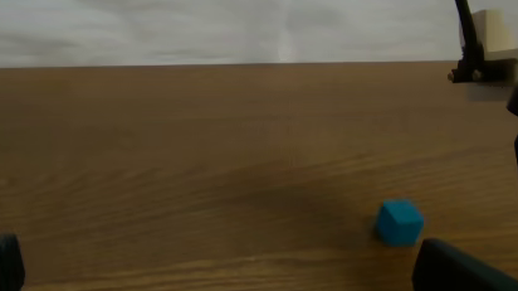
* **depth to the lone blue cube at pixel (399, 223):** 13 inches
* **the lone blue cube at pixel (399, 223) lateral side:** right
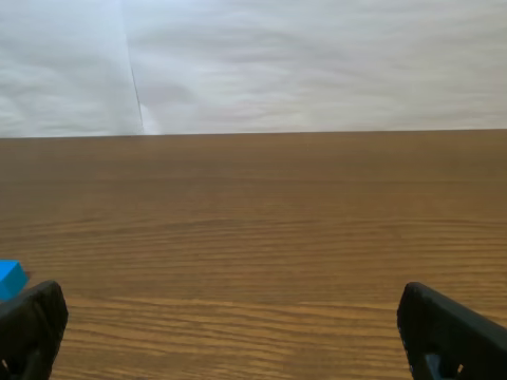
* **depth to the blue cube at pixel (1, 279):** 13 inches
* **the blue cube at pixel (1, 279) lateral side:** left
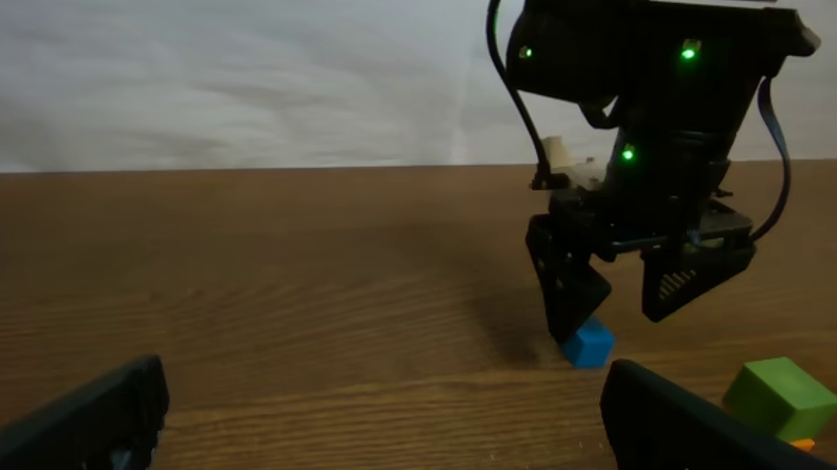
* **depth to the green cube at pixel (778, 395):** 9 inches
* **the green cube at pixel (778, 395) lateral side:** right
